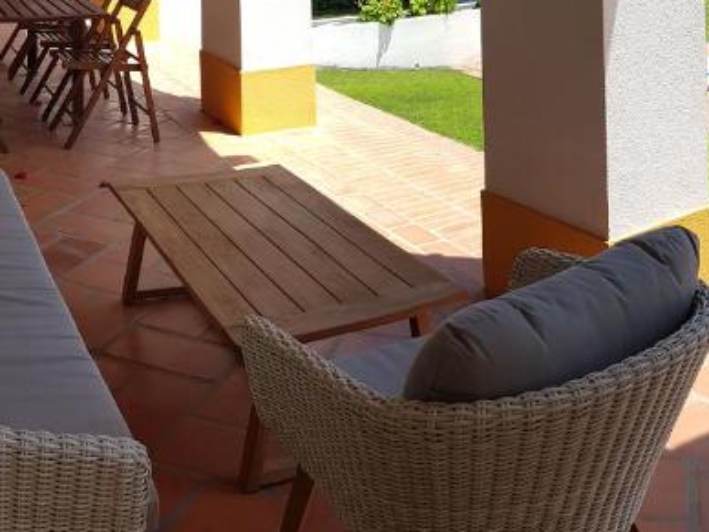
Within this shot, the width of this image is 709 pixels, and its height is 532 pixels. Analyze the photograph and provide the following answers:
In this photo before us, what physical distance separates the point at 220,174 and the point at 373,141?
3117mm

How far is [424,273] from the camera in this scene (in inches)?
147

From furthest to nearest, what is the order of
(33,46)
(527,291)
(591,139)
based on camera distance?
(33,46), (591,139), (527,291)

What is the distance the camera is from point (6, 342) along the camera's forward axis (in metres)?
3.25

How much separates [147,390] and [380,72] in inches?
324

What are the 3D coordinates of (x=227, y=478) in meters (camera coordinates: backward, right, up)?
(-3.61, -0.32, -0.54)

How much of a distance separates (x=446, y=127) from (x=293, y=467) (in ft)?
17.2

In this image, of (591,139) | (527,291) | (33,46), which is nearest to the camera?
(527,291)

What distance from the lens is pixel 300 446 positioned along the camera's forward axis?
268cm

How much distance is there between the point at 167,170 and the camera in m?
7.33

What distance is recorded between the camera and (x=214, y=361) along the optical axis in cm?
446

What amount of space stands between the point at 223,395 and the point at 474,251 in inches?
68.4

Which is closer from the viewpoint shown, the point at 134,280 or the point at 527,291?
the point at 527,291

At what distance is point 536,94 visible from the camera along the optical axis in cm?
466

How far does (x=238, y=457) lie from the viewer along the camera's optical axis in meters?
3.74

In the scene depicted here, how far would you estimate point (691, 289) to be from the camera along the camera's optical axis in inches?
101

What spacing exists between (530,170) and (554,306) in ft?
8.02

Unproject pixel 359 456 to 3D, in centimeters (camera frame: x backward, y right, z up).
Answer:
(-248, 1, -34)

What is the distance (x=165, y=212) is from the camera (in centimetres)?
438

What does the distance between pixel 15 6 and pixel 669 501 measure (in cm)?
592

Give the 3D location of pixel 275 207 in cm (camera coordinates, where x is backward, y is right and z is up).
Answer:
(-439, -25, 19)

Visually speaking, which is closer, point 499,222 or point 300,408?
point 300,408

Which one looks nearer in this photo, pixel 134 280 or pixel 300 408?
pixel 300 408
